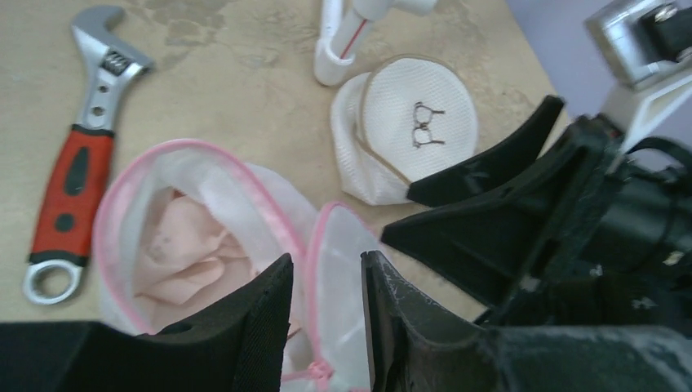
depth of the pale pink bra seen at (183, 246)
A) 212 millimeters
B) 331 millimeters
A)
how much further is the red-handled wrench seen at (76, 171) than the point at (497, 313) from the cam
A) 147 millimeters
B) 73 millimeters
C) 36 millimeters
B)
I wonder if the point at (175, 116) is further away from the camera than the point at (227, 282).
A) Yes
B) No
A)
How far is the point at (30, 195) from me, looking through this camera?
A) 1059 millimeters
B) 259 millimeters
C) 128 millimeters
D) 523 millimeters
B)
Is the point at (2, 163) located more distant from the camera compared to the point at (377, 51)?
A) Yes
B) No
B)
